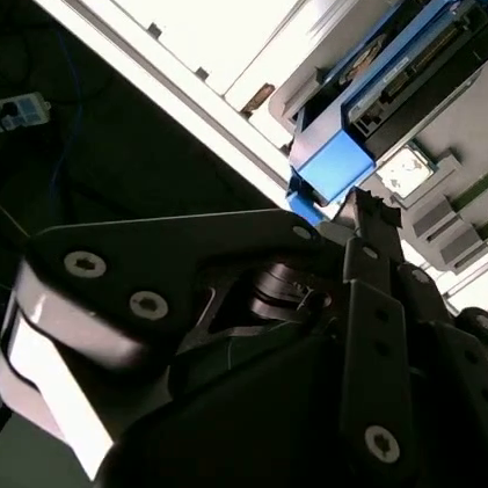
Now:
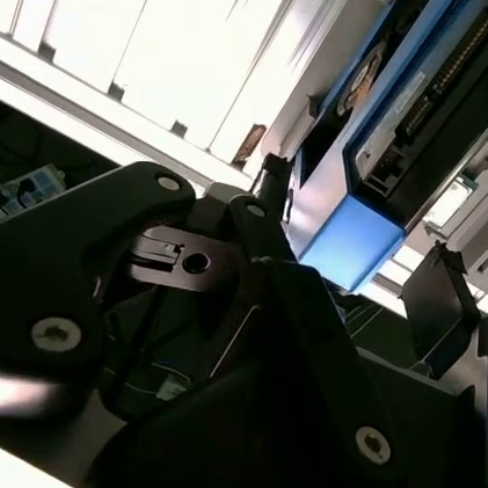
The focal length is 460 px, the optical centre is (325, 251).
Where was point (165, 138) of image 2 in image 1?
[190, 81]
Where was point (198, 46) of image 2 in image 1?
[233, 7]
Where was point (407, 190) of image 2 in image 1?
[382, 134]
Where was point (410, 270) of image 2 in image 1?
hidden
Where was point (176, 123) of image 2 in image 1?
[200, 69]
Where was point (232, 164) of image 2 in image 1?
[240, 112]
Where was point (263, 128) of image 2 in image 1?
[273, 87]
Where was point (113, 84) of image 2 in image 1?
[153, 23]
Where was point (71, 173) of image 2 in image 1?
[57, 106]
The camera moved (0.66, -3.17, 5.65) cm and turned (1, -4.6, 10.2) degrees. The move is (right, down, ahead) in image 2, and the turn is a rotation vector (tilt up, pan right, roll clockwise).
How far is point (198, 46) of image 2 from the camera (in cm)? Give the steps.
In image 1: (233, 7)
Lens distortion: small
Corrected for the turn = (233, 7) rotated by (-1, 4.6, -10.2) degrees = (232, 37)
Disparity in x = 232 - 198 = 34 px
Pixels from centre = 232 - 325 = -93 px
Depth = (focal length * move right - pixels from centre * move ahead) / disparity = (460 * 0.66 - (-93) * 5.65) / 34 = (303.6 - (-525.45)) / 34 = 829.05 / 34 = 24.4 cm
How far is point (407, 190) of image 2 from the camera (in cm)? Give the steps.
In image 1: (382, 134)
Lens distortion: small
Corrected for the turn = (382, 134) rotated by (-1, 4.6, -10.2) degrees = (398, 130)
Disparity in y = 130 - 190 = -60 px
Pixels from centre = 130 - 251 = -121 px
Depth = (focal length * move down - pixels from centre * move ahead) / disparity = (460 * (-3.17) - (-121) * 5.65) / (-60) = (-1458.2 - (-683.65)) / (-60) = -774.55 / (-60) = 12.9 cm
